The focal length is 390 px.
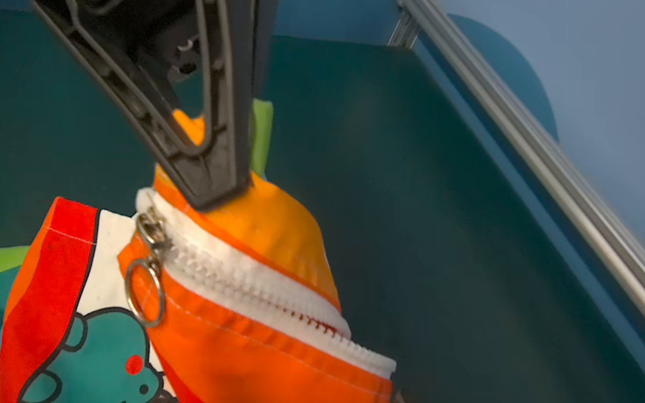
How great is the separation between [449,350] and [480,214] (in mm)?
206

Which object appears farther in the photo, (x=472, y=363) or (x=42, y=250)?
(x=472, y=363)

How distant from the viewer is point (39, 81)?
431 mm

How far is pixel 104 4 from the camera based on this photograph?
102 millimetres

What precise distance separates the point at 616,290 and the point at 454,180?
0.214 m

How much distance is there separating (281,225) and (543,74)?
584 mm

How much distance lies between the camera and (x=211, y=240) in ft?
0.321

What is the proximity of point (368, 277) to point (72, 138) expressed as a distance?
357 millimetres

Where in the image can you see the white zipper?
[245, 289]

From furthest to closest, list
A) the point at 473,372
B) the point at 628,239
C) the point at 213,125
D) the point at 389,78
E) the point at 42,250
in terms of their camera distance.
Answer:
the point at 389,78 → the point at 628,239 → the point at 473,372 → the point at 42,250 → the point at 213,125

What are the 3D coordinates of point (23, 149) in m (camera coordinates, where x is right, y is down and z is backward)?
(-0.316, -0.052, -0.370)

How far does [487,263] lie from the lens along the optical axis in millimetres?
496

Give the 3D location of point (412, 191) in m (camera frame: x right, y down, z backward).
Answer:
(0.115, -0.013, -0.531)

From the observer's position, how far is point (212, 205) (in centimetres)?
9.7

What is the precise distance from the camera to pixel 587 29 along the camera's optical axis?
519 mm

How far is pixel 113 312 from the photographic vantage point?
0.232 meters

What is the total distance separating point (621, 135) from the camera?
49.2 cm

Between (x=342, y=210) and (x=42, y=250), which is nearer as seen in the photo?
(x=42, y=250)
